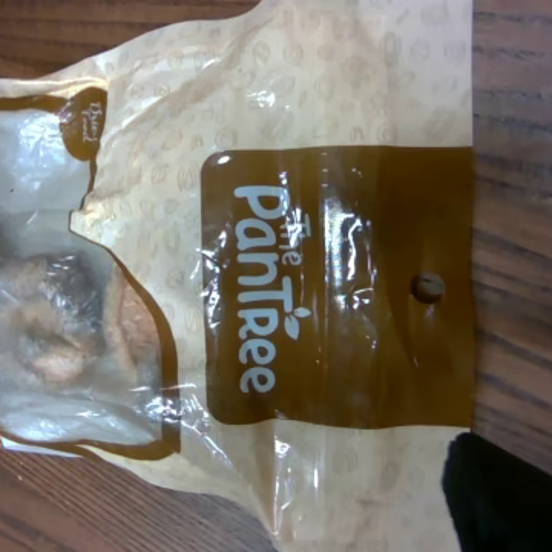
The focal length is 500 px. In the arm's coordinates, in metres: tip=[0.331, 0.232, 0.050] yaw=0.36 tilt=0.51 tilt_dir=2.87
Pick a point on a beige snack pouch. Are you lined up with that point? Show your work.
Beige snack pouch: at (180, 207)
Spot straight below the gripper: (279, 390)
Offset right in the image: about -0.028 m
Offset up in the image: about 0.047 m
Image right, in the arm's axes = (cos(yaw), sin(yaw)) = (cos(0.36), sin(0.36)) = (0.936, 0.352)
Image up, in the arm's axes = (-sin(yaw), cos(yaw)) = (-0.352, 0.936)
Move = offset right * image right + offset up * image up = -0.028 * (0.936, 0.352) + 0.047 * (-0.352, 0.936) = (-0.043, 0.034) m
Target = tip + move = (0.331, 0.232) + (-0.043, 0.034) = (0.288, 0.266) m
Length of the move = sqrt((-0.043)^2 + 0.034^2) = 0.055 m
Lined up (within 0.02 m)? 0.055 >= 0.02, so no
